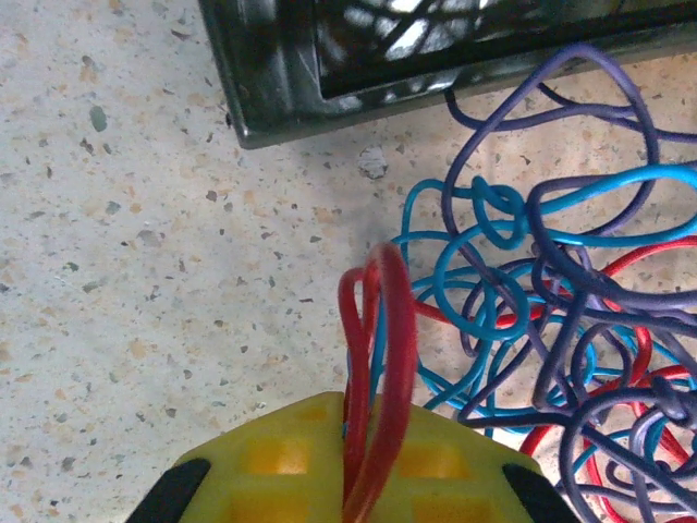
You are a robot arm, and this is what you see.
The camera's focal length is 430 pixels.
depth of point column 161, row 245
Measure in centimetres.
9.7 cm, roughly.

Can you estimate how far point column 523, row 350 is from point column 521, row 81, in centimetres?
I get 6.2 cm.

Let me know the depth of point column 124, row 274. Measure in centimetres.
9.6 cm from the camera.

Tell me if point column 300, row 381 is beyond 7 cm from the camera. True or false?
true

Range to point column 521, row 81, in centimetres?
I'd say 8.4 cm.

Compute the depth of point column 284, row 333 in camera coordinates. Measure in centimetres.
Approximately 10.3 cm.

